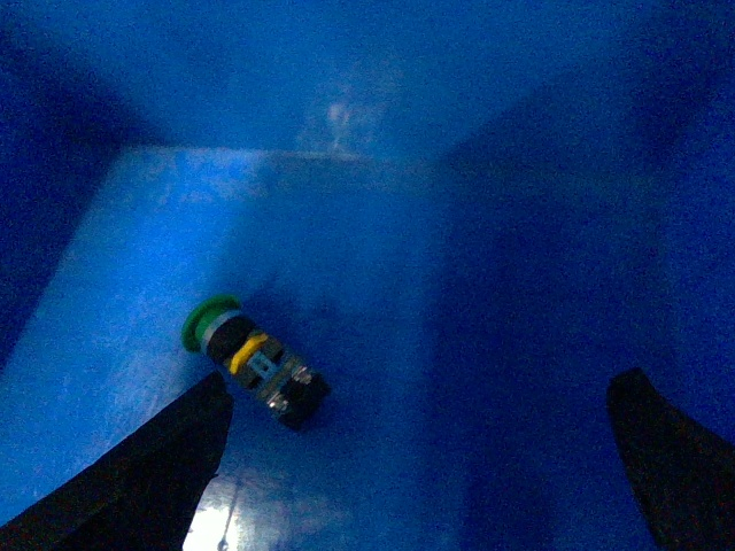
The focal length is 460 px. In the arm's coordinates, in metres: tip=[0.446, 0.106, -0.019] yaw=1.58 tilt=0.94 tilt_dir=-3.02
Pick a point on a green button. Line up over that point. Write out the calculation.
Green button: pixel (255, 362)
Spot straight below the gripper: (439, 444)
Offset right in the picture ~ -0.084 m
Offset up in the picture ~ 0.034 m
Picture right, in the arm's axes = (cos(yaw), sin(yaw)) = (cos(1.58), sin(1.58)) = (-0.009, 1.000)
Picture up, in the arm's axes = (-sin(yaw), cos(yaw)) = (-1.000, -0.009)
Move = offset right * picture right + offset up * picture up = -0.084 * (-0.009, 1.000) + 0.034 * (-1.000, -0.009) = (-0.033, -0.084) m
Goal = tip + move = (0.446, 0.106) + (-0.033, -0.084) = (0.413, 0.022) m
Distance to move = sqrt((-0.033)**2 + (-0.084)**2) = 0.090 m
Already lined up (within 0.02 m)? 0.090 >= 0.02, so no
